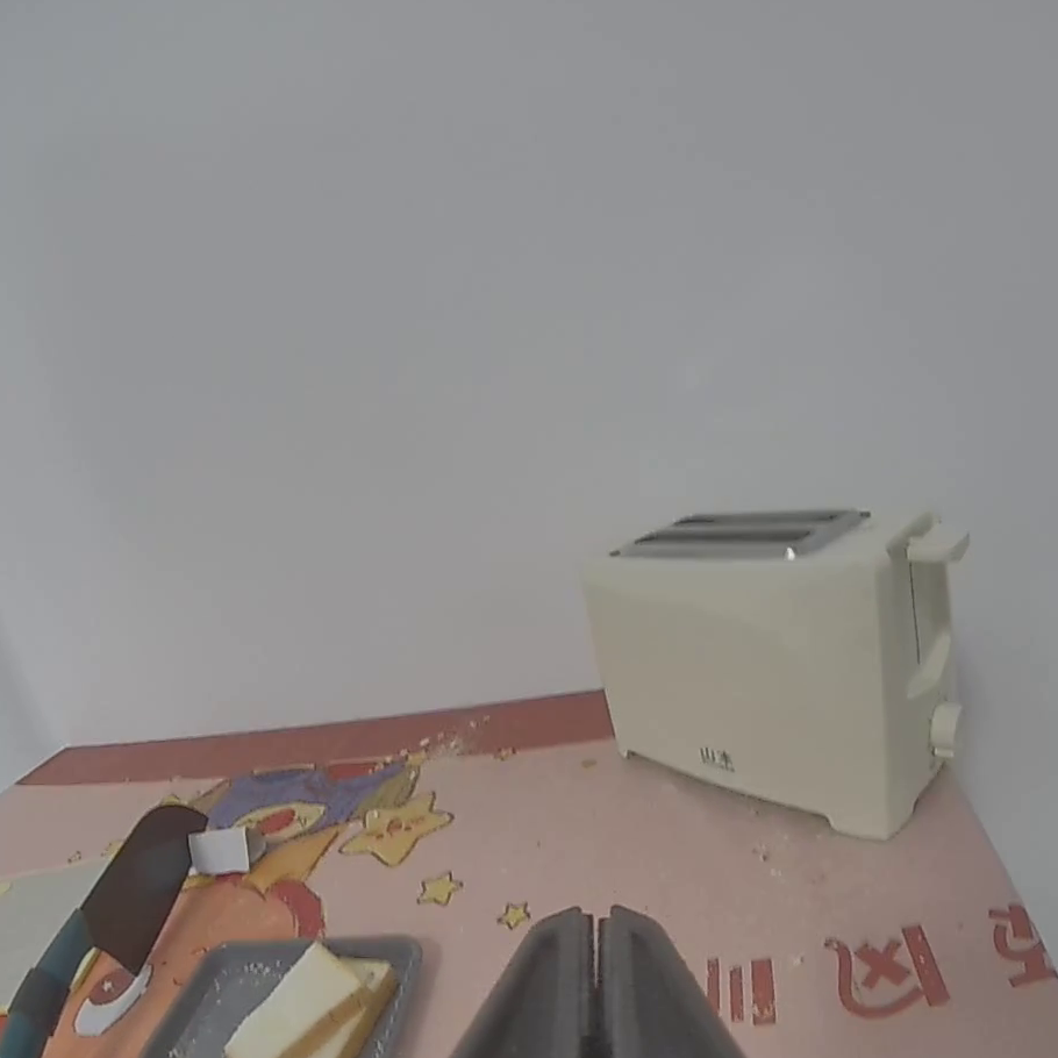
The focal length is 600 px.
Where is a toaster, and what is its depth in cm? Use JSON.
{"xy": [769, 648], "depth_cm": 31.9}
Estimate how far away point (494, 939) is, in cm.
31.1
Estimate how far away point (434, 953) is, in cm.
30.7
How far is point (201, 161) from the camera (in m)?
0.471
